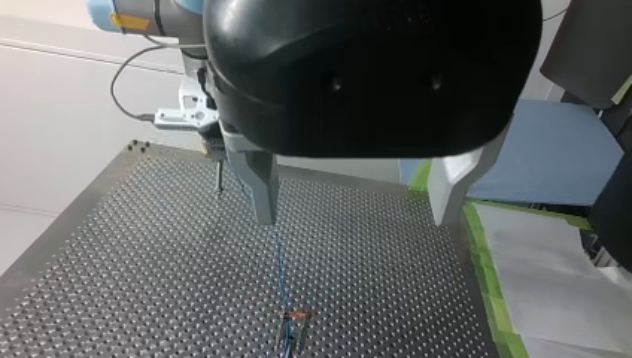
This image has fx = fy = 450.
<question>Does the gap between the lens and the spot at pixel column 534, row 96 exceed 9ft?
Options: Yes | No</question>
<answer>No</answer>
<question>Distance from the spot at pixel column 577, row 111 to the spot at pixel column 598, row 179? No need to be exact.</question>
<answer>1ft.</answer>
<question>Pick the farther one: the spot at pixel column 586, row 184 or the spot at pixel column 577, row 111.
Options: the spot at pixel column 586, row 184 | the spot at pixel column 577, row 111</question>
<answer>the spot at pixel column 577, row 111</answer>
<question>What distance separates the spot at pixel column 368, row 214 from the camera? No need to be exact.</question>
<answer>3ft.</answer>
<question>If I'm looking through this camera, how far away is the spot at pixel column 586, row 330?
Options: 3ft | 4ft</question>
<answer>3ft</answer>
